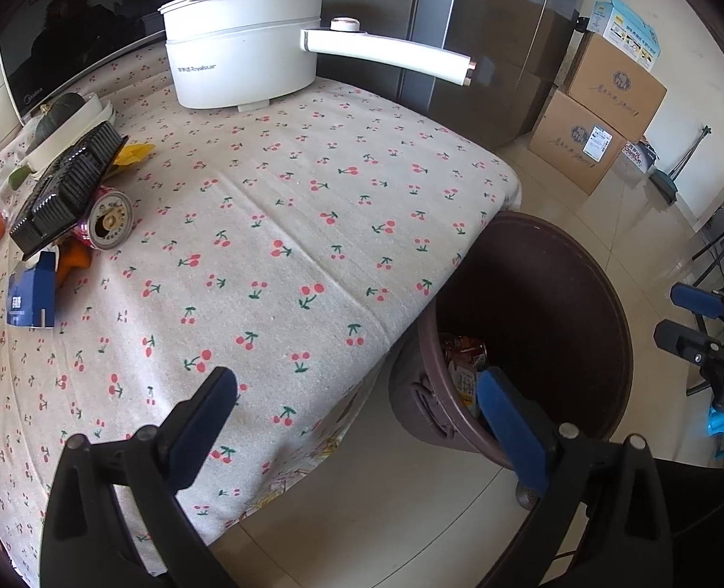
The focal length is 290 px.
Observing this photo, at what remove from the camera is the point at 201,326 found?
15.5cm

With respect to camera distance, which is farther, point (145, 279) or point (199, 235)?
point (199, 235)

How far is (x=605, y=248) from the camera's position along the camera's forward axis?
2.341 ft

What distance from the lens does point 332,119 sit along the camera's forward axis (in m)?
0.296

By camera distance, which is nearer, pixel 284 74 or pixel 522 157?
pixel 284 74

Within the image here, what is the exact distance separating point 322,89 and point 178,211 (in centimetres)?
29.7

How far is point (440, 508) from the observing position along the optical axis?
373 millimetres

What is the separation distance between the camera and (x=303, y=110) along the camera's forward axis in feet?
0.999

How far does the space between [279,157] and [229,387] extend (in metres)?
0.221

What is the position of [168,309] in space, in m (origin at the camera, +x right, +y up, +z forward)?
(-0.124, -0.010, 0.158)

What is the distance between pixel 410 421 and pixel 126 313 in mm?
354

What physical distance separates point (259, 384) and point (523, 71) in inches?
35.05

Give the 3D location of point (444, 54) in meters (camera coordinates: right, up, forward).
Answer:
(0.092, 0.261, 0.230)

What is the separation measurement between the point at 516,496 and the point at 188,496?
515 mm

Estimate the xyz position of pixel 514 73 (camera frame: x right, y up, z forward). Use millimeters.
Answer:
(387, 549, 500)

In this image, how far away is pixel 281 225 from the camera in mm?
200

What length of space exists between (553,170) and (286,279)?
1.145 m

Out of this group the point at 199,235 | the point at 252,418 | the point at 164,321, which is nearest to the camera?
the point at 252,418

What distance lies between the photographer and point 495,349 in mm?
466

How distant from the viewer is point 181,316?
0.157 metres

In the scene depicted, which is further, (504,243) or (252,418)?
(504,243)

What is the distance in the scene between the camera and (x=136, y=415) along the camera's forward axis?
0.421 feet

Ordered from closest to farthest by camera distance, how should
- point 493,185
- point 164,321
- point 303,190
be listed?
1. point 164,321
2. point 303,190
3. point 493,185
